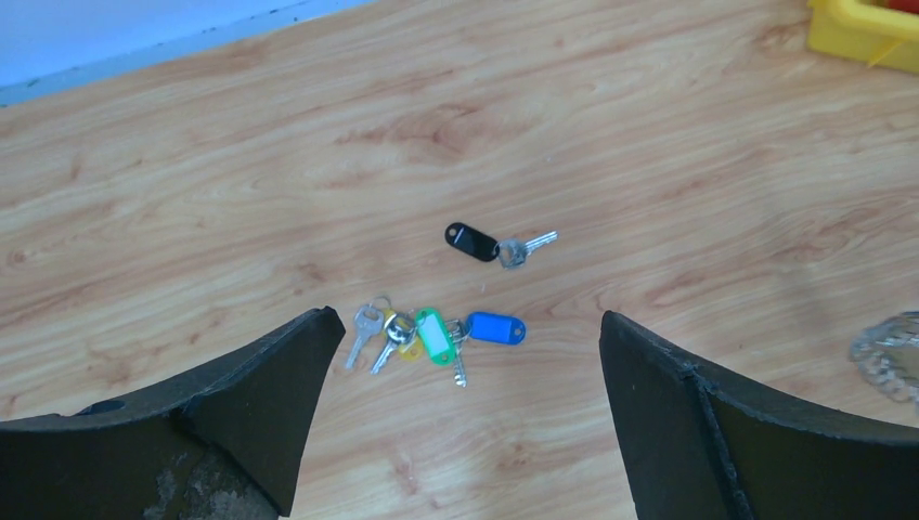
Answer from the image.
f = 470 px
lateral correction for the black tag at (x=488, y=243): right
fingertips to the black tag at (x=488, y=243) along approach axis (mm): 179
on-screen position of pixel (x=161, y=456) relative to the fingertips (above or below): below
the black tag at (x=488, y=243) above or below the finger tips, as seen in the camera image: above
